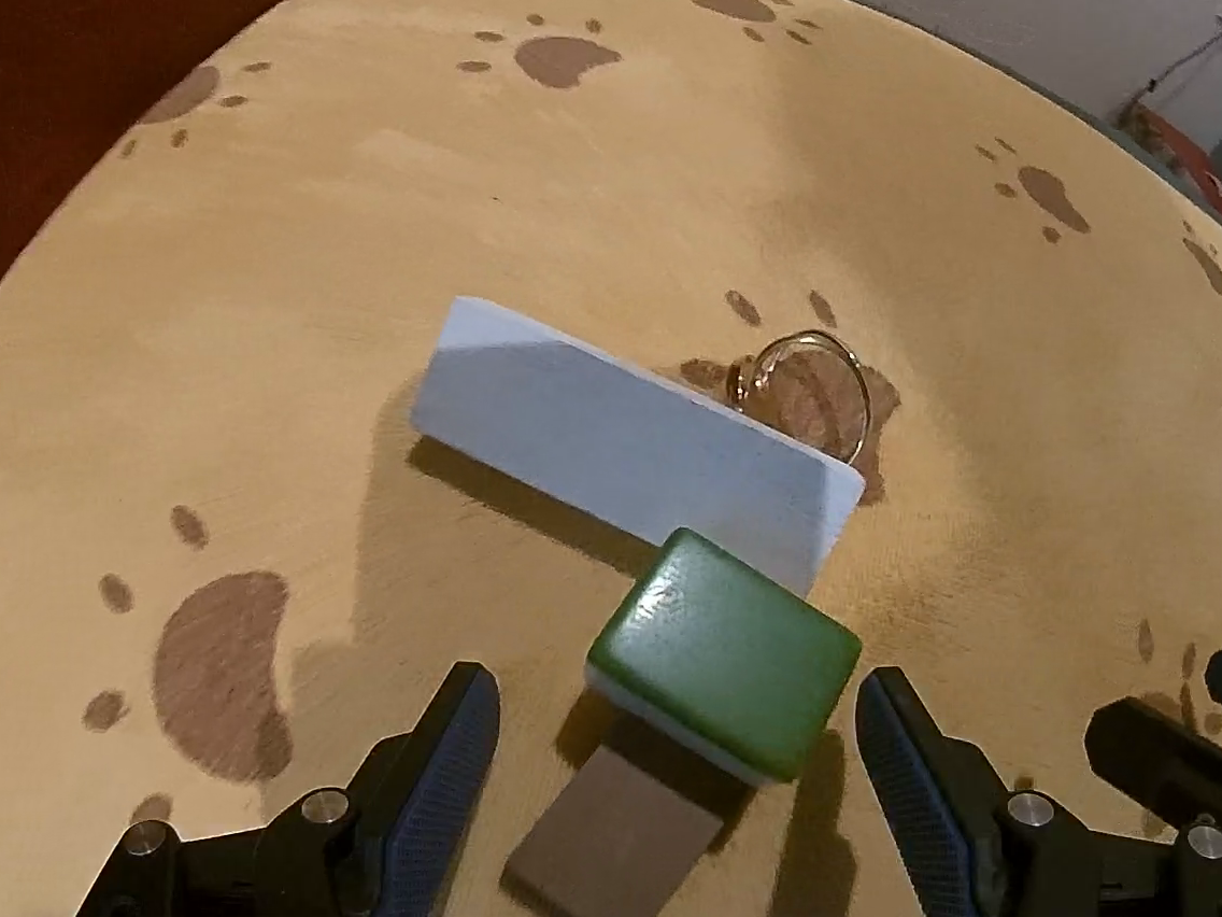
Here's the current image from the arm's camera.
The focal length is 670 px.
Could you check if the tan paw-print cloth located at column 173, row 561 is to the left or right of the green-topped block located at column 723, row 658 in this image? Answer: Left.
Would a finger opening of 9cm be too small for the green-topped block located at column 723, row 658? Answer: No.
